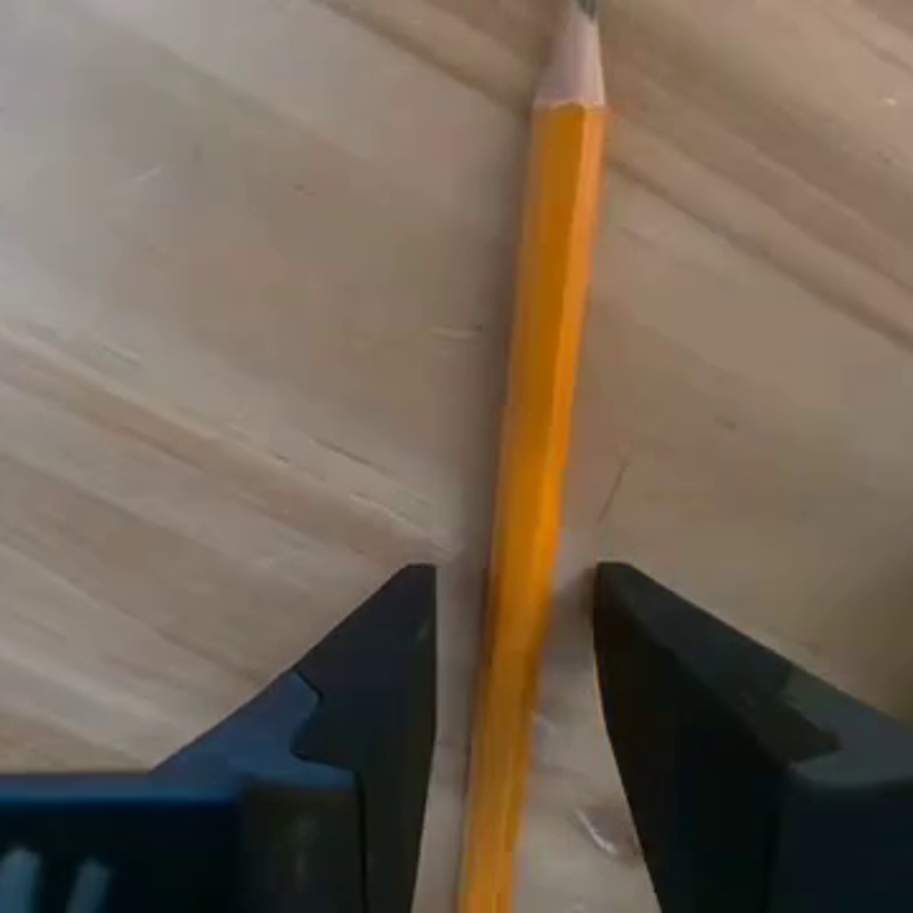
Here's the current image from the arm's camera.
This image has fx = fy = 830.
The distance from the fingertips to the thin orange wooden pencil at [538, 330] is 37 millimetres.
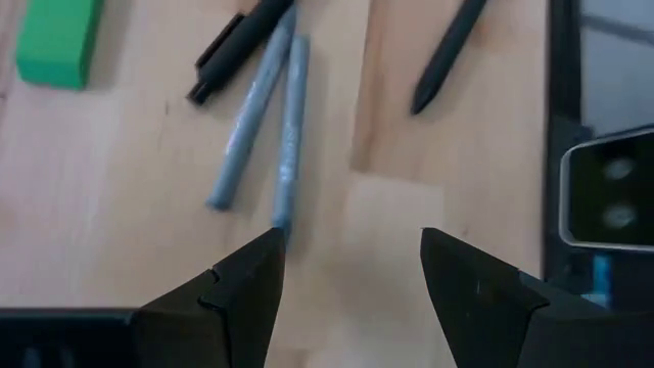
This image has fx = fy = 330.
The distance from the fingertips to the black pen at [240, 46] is 87 millimetres.
